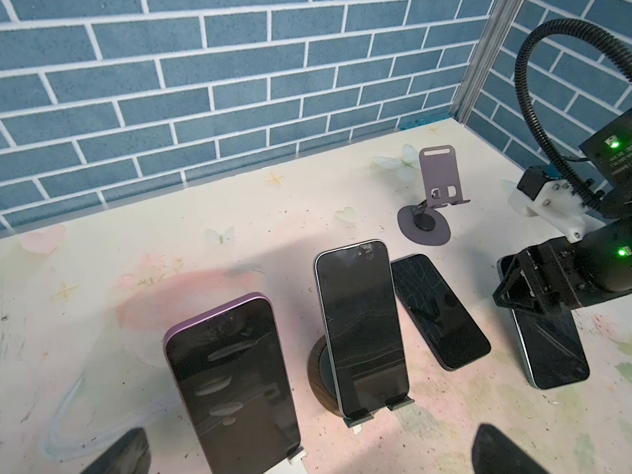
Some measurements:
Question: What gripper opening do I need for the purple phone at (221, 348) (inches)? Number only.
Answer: 2.7

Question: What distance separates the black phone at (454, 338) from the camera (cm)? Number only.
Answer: 39.2

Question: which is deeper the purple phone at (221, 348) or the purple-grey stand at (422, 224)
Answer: purple-grey stand

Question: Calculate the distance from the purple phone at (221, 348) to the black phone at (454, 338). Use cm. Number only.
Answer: 29.7

